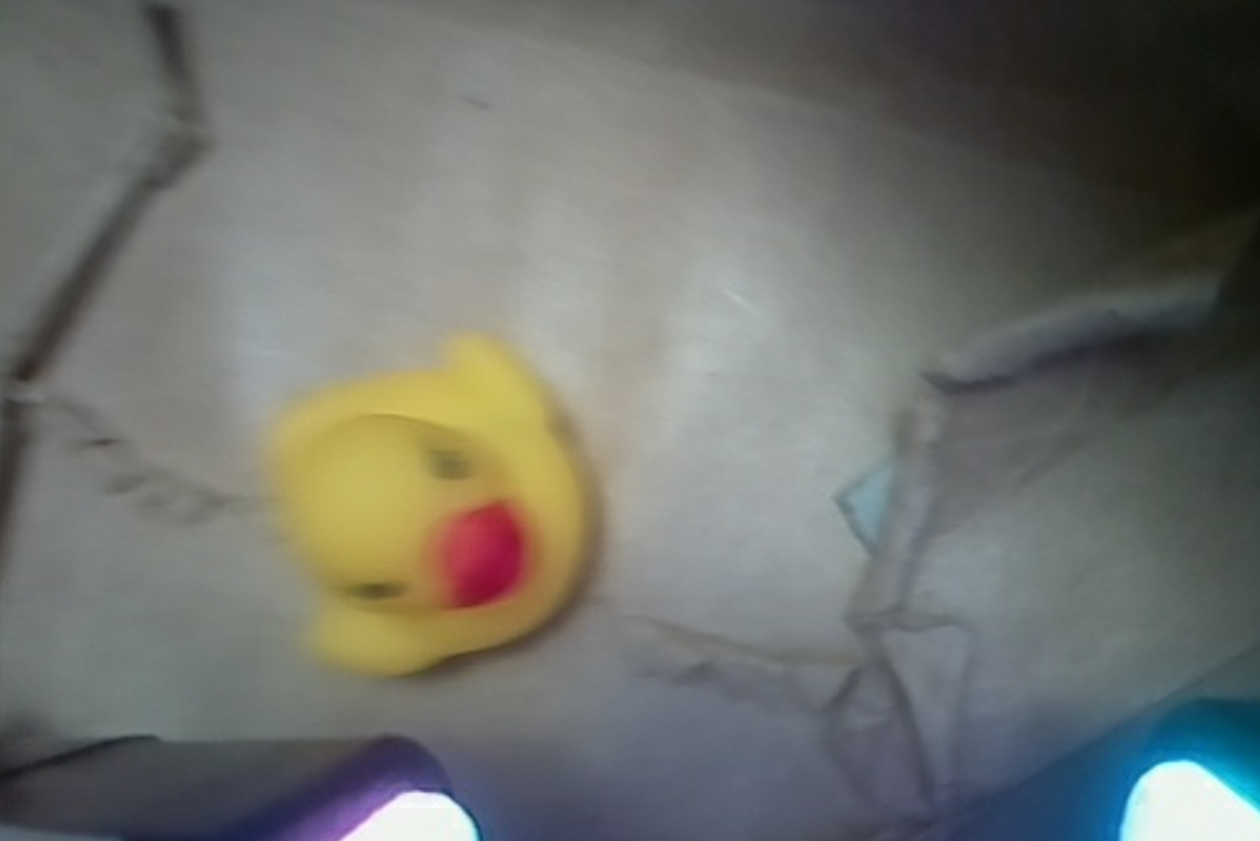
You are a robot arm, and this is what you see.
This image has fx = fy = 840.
Q1. To grasp the yellow duck located at (433,496), what opening width is needed?
A1. Approx. 2.6 centimeters

Q2. From where this photo was taken, how far away is the yellow duck located at (433,496)?
A2. Approx. 7.0 centimeters

